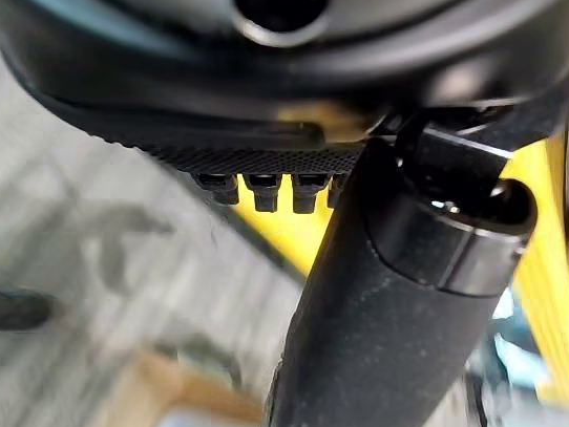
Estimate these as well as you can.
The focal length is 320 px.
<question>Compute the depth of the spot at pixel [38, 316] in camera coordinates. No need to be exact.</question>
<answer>52 cm.</answer>
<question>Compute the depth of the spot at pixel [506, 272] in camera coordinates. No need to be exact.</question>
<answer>6 cm.</answer>
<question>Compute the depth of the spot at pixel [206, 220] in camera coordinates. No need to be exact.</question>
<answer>73 cm.</answer>
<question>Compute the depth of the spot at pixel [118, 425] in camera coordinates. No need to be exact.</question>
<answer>54 cm.</answer>
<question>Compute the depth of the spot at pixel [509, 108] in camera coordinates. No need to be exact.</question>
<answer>6 cm.</answer>
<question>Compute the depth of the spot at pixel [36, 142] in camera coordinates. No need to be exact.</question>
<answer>55 cm.</answer>
